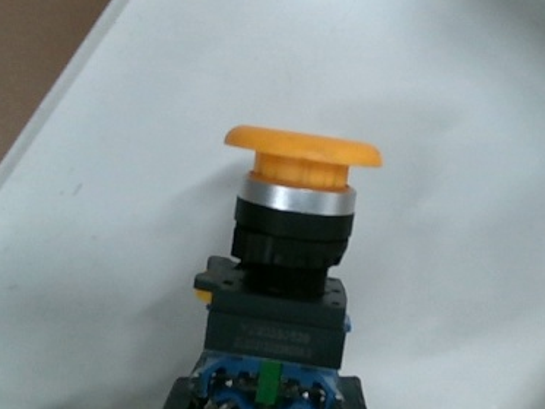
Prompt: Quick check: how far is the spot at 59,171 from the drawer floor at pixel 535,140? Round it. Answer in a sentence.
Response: A string stretched from the spot at 59,171 to the drawer floor at pixel 535,140 would measure 6 in.

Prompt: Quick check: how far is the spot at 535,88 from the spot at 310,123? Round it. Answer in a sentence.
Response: A string stretched from the spot at 535,88 to the spot at 310,123 would measure 3 in.

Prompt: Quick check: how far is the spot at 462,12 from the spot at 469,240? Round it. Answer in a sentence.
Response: A string stretched from the spot at 462,12 to the spot at 469,240 would measure 3 in.

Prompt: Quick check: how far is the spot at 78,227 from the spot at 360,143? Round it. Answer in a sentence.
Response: A string stretched from the spot at 78,227 to the spot at 360,143 would measure 4 in.

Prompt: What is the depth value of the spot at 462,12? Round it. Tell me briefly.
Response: The scene depth at the spot at 462,12 is 7 in.

